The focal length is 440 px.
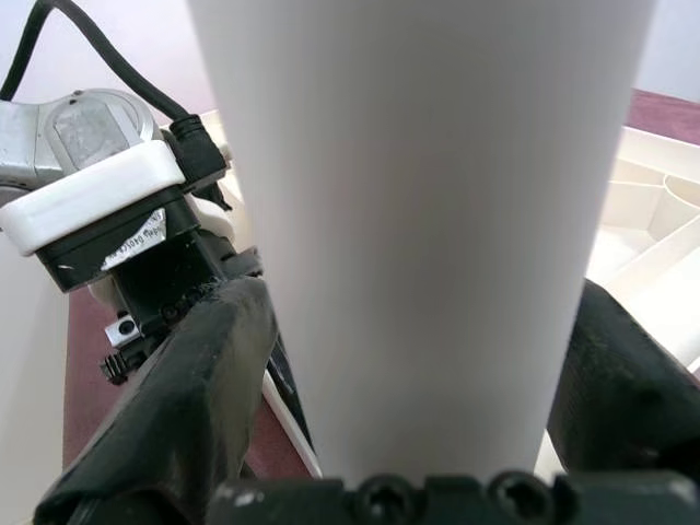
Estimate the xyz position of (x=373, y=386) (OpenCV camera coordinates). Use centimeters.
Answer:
(0.3, 2.1, 6.3)

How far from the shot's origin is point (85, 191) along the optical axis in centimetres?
11.8

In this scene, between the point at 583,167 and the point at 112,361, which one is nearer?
the point at 583,167

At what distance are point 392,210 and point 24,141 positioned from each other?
0.151 meters

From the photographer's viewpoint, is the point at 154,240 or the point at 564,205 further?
the point at 154,240

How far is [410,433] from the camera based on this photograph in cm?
6.6

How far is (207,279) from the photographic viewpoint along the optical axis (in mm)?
143

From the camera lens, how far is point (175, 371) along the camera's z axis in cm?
6.3

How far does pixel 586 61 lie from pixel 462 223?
0.021 meters

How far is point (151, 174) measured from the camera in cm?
12.5

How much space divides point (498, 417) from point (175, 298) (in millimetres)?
108

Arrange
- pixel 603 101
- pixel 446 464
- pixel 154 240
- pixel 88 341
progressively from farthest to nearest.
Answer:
pixel 88 341, pixel 154 240, pixel 446 464, pixel 603 101

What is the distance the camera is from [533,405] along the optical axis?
67 mm

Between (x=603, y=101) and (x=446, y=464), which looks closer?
(x=603, y=101)

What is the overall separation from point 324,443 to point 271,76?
0.198 ft

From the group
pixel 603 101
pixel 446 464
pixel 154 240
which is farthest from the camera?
pixel 154 240

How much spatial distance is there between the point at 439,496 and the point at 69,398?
267 mm

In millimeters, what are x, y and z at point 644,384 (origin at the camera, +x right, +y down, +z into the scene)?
(41, 20, 60)

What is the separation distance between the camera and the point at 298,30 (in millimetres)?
44

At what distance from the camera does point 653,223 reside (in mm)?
288

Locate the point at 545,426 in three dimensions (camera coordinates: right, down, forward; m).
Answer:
(0.033, 0.031, 0.075)

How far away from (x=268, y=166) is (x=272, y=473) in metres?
0.189

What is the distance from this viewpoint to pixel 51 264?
0.379 feet
